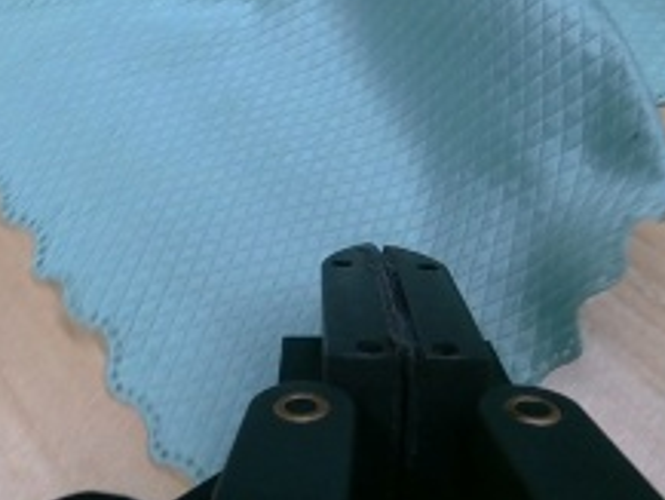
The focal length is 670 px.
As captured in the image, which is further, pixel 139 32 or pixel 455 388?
pixel 139 32

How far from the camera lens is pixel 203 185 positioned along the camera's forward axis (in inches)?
4.48

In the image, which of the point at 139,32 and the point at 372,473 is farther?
the point at 139,32

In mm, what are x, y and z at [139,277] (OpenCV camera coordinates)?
(-33, 5, 114)

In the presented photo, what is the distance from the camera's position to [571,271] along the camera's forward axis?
0.095 meters

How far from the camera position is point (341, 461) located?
0.203ft

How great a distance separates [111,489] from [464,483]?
0.057 metres

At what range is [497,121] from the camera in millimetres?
103

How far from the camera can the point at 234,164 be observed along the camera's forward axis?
11.6 centimetres

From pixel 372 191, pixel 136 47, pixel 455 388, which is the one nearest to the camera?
pixel 455 388

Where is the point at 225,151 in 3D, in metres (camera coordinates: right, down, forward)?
(-0.019, -0.017, 0.118)

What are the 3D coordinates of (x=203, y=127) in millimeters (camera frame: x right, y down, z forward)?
(-23, -22, 122)

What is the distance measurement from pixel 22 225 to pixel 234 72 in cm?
4.9

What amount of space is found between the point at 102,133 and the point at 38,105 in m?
0.016

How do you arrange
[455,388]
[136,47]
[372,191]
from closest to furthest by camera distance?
[455,388]
[372,191]
[136,47]

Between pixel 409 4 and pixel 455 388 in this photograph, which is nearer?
pixel 455 388

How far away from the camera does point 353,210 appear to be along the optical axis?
11.0cm

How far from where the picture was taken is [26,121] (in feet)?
0.439

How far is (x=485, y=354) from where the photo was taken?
7.6 centimetres

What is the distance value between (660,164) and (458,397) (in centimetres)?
4.8

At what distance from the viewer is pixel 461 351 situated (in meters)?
0.076

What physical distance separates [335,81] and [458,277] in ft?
0.152

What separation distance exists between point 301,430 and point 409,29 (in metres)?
0.078
